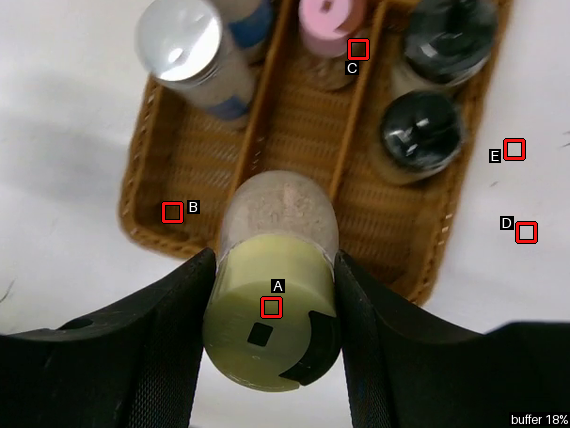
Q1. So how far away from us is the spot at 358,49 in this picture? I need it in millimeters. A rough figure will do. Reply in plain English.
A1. Its depth is about 312 mm.

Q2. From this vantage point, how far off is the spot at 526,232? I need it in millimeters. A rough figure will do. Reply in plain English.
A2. Somewhere near 361 mm.

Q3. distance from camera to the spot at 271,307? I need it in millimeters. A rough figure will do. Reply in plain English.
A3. Roughly 111 mm.

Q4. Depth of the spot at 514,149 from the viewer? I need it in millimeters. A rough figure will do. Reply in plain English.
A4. 360 mm, roughly.

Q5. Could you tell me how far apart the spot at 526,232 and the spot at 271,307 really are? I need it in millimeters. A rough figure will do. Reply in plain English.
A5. Roughly 349 mm.

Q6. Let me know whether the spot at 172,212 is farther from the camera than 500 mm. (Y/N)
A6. N

